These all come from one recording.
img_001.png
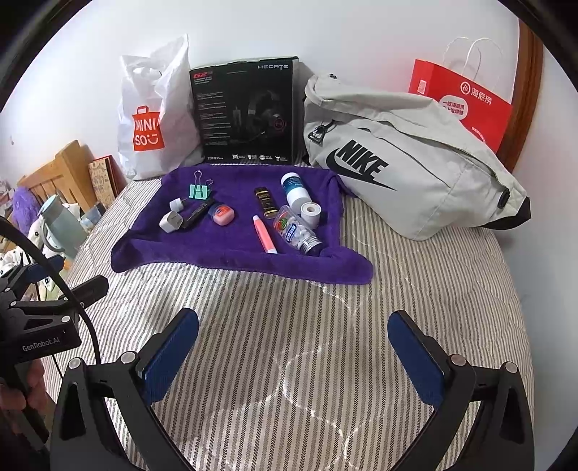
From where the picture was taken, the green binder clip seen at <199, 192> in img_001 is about 381 mm away.
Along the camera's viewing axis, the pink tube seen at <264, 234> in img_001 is 310 mm out.
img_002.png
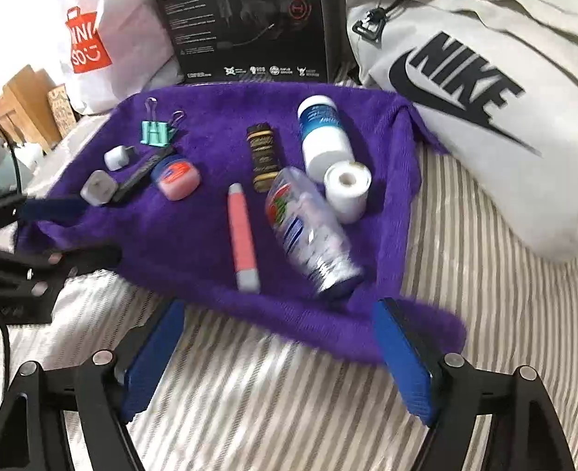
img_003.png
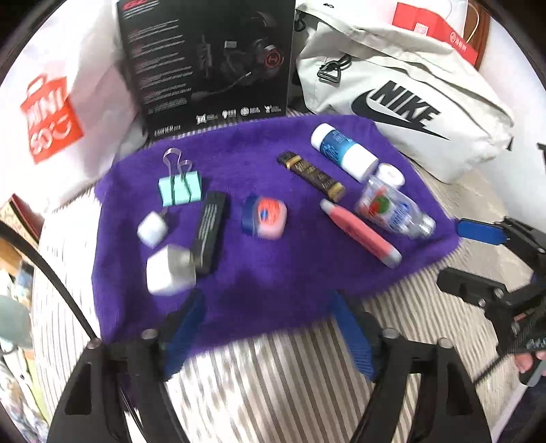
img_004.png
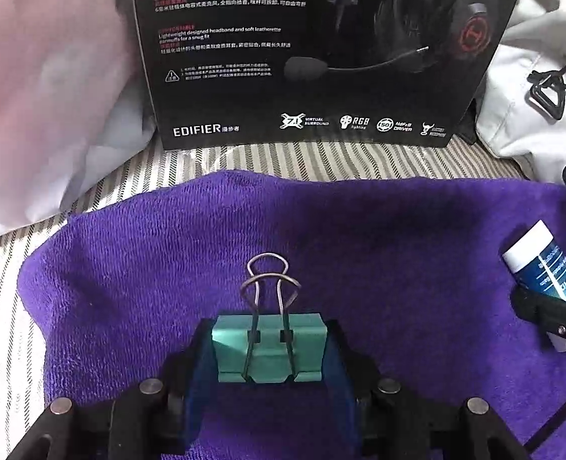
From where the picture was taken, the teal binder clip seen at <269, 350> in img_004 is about 104 mm away.
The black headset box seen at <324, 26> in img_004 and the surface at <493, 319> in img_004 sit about 176 mm from each other.
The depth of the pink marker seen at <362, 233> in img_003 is 169 mm.
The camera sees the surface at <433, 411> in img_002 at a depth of 57 mm.
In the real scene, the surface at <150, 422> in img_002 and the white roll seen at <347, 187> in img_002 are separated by 198 mm, point to point.
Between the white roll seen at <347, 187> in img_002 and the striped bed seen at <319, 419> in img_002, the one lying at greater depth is the white roll.
